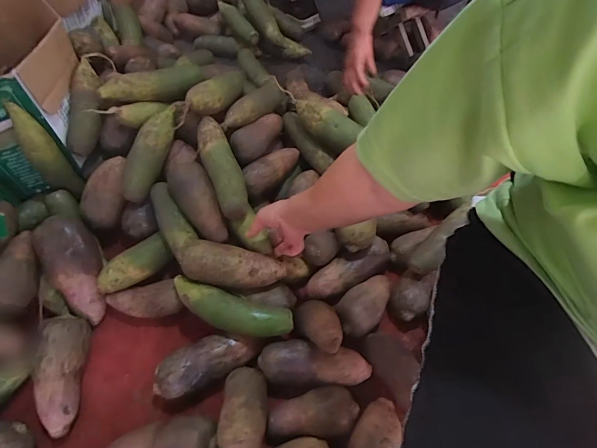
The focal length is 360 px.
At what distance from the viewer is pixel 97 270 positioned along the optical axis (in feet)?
2.053

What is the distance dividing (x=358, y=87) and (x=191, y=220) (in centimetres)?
50.0

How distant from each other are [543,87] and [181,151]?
2.140ft

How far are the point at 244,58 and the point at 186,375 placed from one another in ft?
2.805

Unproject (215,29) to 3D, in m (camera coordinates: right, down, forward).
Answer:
(-0.262, -0.613, 1.143)

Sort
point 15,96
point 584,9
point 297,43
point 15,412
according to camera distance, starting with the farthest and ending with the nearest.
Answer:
point 297,43 > point 15,96 > point 15,412 > point 584,9

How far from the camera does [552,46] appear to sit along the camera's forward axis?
166 mm

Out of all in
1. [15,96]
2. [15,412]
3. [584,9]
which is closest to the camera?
[584,9]

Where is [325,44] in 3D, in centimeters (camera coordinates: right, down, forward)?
(8.6, -56.3, 113.4)

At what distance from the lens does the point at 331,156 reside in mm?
732

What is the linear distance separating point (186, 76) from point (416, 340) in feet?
2.301

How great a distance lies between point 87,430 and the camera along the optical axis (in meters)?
0.542

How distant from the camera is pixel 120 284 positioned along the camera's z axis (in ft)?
2.023

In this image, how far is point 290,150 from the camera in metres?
0.772

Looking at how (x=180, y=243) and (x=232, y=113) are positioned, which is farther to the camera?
(x=232, y=113)

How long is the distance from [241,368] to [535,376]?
1.324 ft

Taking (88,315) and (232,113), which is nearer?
(88,315)

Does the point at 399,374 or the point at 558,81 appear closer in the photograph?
the point at 558,81

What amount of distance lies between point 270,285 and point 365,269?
0.180 metres

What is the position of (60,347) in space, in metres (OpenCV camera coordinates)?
(-0.357, 0.185, 0.545)

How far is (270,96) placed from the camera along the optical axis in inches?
31.04

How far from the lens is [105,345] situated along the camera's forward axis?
63.0 cm

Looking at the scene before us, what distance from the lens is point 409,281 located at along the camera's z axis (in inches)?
25.66
